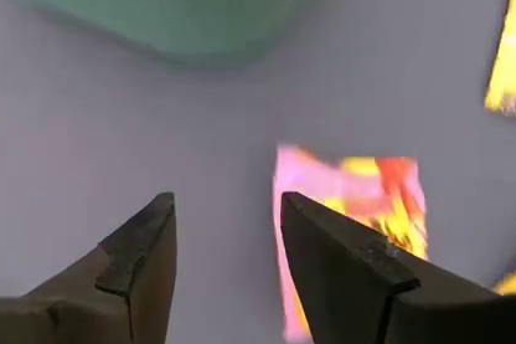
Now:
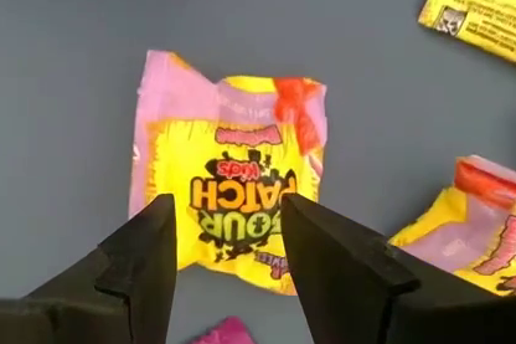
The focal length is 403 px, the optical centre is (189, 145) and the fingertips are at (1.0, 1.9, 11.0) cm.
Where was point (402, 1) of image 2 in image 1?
[467, 91]
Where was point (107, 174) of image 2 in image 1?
[252, 244]
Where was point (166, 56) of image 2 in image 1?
[292, 147]
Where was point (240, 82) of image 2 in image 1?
[351, 164]
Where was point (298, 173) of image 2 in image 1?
[410, 236]
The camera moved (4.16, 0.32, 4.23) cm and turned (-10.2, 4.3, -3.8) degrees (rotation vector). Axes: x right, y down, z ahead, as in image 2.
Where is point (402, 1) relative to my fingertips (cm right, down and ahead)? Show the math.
Match in image 1: (467, 91)
Lens distortion: small
With the camera's turn undone = (467, 91) rotated by (10.2, -4.3, 3.8) degrees = (438, 38)
Shift in y = 38 - 1 = 37 px
Pixels from centre = 38 - 145 = -107 px
Depth = (focal length × move down - pixels from centre × move ahead) / shift = (403 × 0.32 - (-107) × 4.23) / 37 = (128.96 - (-452.61)) / 37 = 581.57 / 37 = 15.7 cm
Right of the camera = (x - centre x) × depth / focal length = (402 - 189) × 15.7 / 403 = 8.3 cm
Down from the camera = (y - centre y) × depth / focal length = (1 - 145) × 15.7 / 403 = -5.6 cm
From the fingertips = (right, down, depth) - fingertips = (8.3, -5.6, 15.7) - (1.0, 1.9, 11.0) = (7.3, -7.5, 4.7) cm
Between the fingers? no
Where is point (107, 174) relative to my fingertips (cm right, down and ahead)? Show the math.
Match in image 1: (252, 244)
Lens distortion: small
With the camera's turn undone = (252, 244) rotated by (10.2, -4.3, 3.8) degrees = (216, 173)
Shift in x = 216 - 107 = 109 px
Pixels from centre = 216 - 189 = 27 px
Depth = (focal length × move right - pixels from centre × move ahead) / shift = (403 × 4.16 - 27 × 4.23) / 109 = (1676.48 - 114.21) / 109 = 1562.27 / 109 = 14.3 cm
Right of the camera = (x - centre x) × depth / focal length = (107 - 189) × 14.3 / 403 = -2.9 cm
Down from the camera = (y - centre y) × depth / focal length = (174 - 145) × 14.3 / 403 = 1.0 cm
From the fingertips = (right, down, depth) - fingertips = (-2.9, 1.0, 14.3) - (1.0, 1.9, 11.0) = (-3.9, -0.9, 3.3) cm
Between the fingers? no
